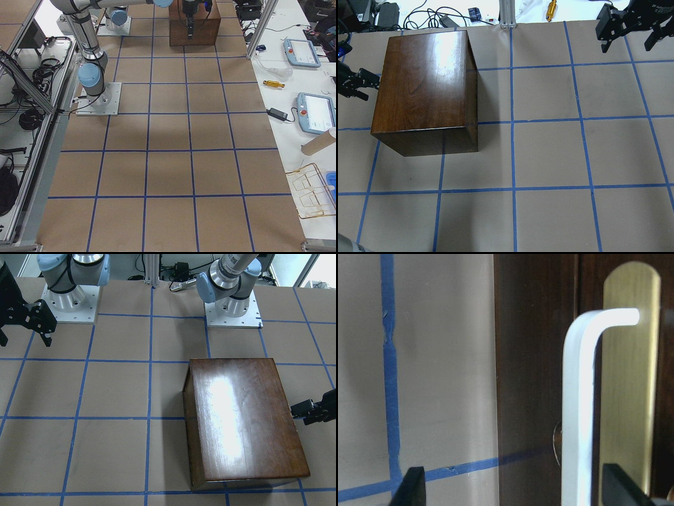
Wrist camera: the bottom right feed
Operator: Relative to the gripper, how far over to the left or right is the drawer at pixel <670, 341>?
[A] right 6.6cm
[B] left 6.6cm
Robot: [A]
